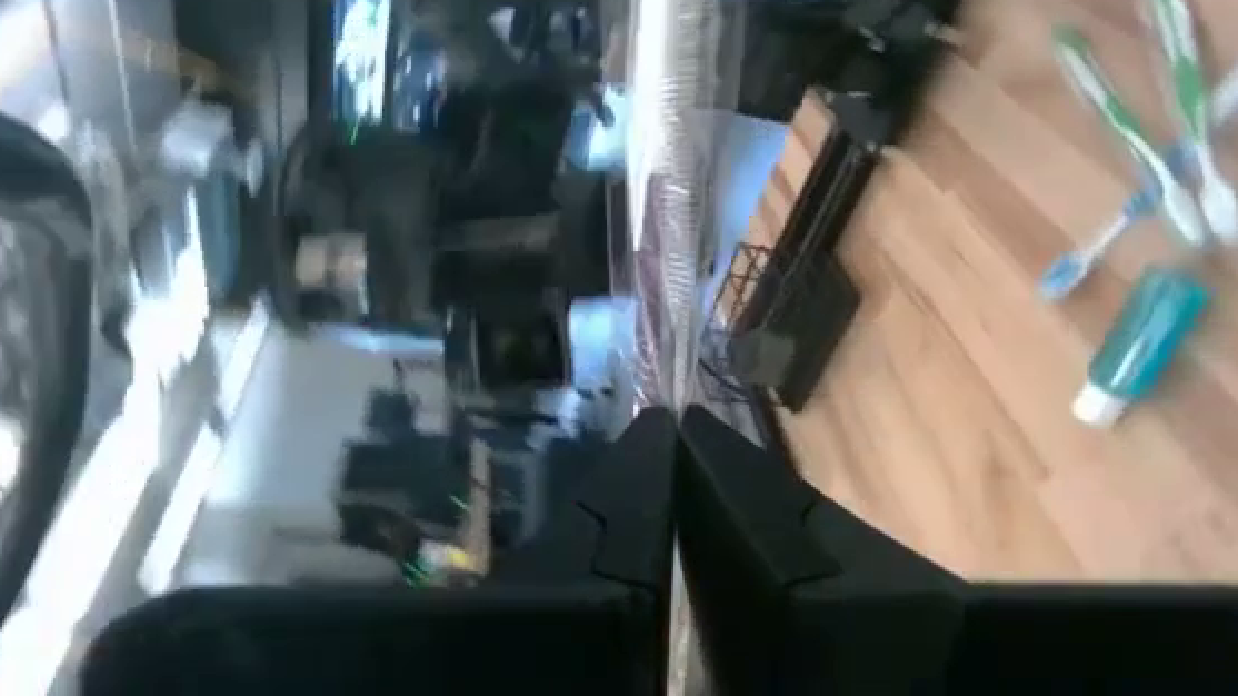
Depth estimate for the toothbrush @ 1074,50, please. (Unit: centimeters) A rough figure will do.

About 47 cm

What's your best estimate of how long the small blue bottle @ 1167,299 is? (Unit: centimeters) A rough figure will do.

About 9 cm

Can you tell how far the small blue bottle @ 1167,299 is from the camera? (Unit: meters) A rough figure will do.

About 0.37 m

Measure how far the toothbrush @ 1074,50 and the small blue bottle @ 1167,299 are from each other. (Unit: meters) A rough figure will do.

About 0.19 m

